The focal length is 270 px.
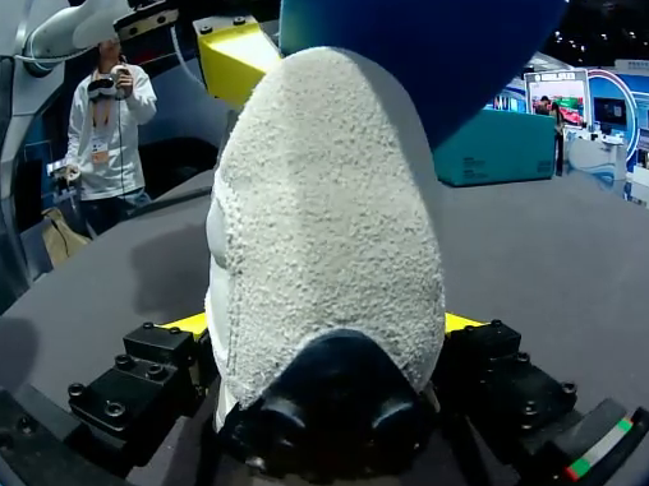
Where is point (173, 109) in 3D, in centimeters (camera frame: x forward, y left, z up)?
(215.0, 152.0, 129.7)

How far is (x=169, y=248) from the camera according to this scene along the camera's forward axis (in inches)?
11.15

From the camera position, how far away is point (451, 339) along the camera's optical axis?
8.1cm

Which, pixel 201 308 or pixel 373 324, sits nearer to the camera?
pixel 373 324

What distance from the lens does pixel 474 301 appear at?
159 mm

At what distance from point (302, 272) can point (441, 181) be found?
483 mm

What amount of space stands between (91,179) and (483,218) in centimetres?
146.3

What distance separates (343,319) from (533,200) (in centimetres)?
42.6

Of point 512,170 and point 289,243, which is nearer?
point 289,243

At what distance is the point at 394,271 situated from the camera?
0.189 feet

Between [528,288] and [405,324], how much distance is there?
0.538 feet

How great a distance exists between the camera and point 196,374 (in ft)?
0.253

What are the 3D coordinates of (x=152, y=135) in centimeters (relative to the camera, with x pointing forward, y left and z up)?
(219.8, 176.1, 104.7)

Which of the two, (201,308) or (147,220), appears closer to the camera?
(201,308)

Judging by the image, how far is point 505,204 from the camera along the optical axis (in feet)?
1.061

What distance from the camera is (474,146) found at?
39.3 centimetres

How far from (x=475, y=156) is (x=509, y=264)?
0.291 meters

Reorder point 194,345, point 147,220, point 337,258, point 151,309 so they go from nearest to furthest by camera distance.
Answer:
1. point 337,258
2. point 194,345
3. point 151,309
4. point 147,220

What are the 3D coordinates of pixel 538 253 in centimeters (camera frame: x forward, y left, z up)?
(19.5, -19.8, -1.6)

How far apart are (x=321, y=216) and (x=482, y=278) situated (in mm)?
176

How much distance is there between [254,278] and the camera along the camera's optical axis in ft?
0.189

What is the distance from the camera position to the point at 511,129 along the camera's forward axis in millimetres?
384

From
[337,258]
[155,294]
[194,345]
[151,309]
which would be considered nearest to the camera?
[337,258]
